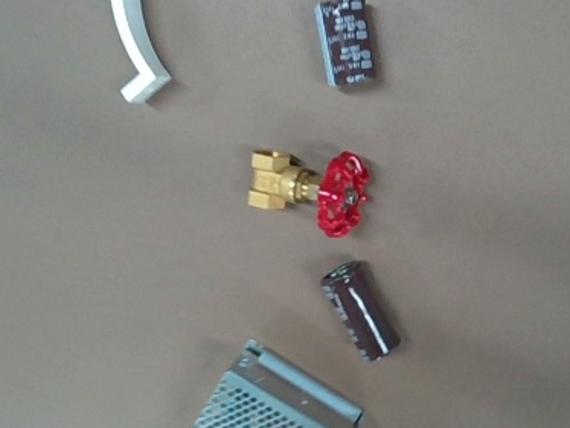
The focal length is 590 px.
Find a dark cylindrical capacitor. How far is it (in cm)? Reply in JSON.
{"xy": [349, 285], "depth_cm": 38.0}
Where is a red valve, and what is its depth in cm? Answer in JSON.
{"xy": [346, 177], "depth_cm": 34.5}
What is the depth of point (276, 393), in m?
0.402
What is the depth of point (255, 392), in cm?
39.7
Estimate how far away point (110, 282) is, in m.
0.428
